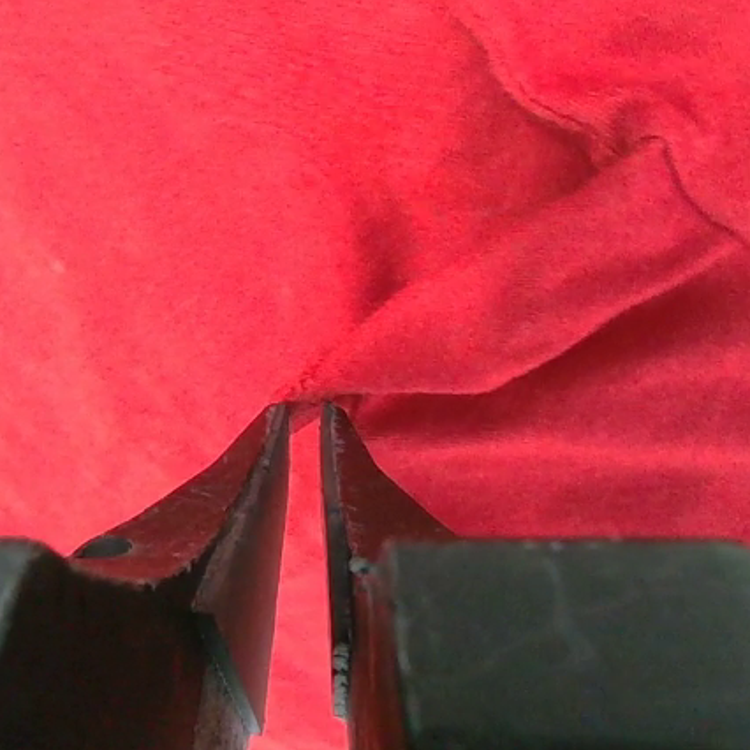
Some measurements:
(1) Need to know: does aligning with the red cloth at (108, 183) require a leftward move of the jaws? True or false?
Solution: true
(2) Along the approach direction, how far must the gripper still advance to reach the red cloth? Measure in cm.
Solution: 5.4 centimeters
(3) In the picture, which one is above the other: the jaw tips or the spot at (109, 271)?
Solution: the spot at (109, 271)
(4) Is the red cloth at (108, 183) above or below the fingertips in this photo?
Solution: above
